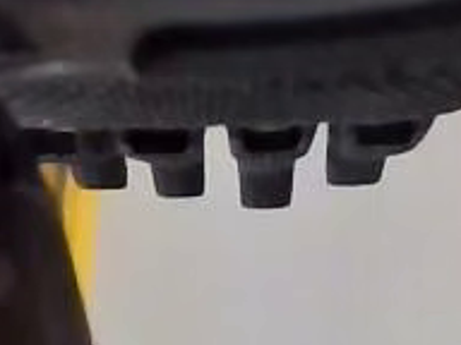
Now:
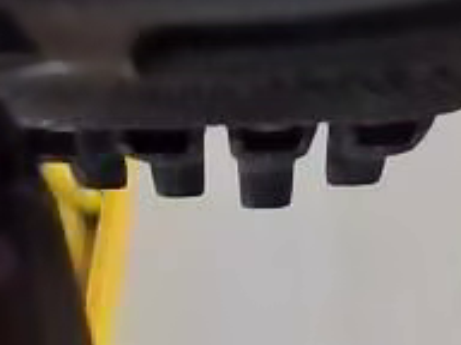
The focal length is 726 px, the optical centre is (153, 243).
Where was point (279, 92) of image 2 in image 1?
on the gripper
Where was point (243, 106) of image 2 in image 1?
on the gripper
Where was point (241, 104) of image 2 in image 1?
on the gripper
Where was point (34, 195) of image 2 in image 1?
on the gripper
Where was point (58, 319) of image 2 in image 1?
on the gripper
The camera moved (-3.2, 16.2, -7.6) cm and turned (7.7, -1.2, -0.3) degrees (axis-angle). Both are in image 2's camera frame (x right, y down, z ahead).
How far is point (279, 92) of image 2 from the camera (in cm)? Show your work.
In image 1: it moves with the camera, so can't triangulate
Depth by eye ≈ 6.7 cm
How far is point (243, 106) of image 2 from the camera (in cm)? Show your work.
In image 1: it moves with the camera, so can't triangulate
Depth by eye ≈ 6.9 cm
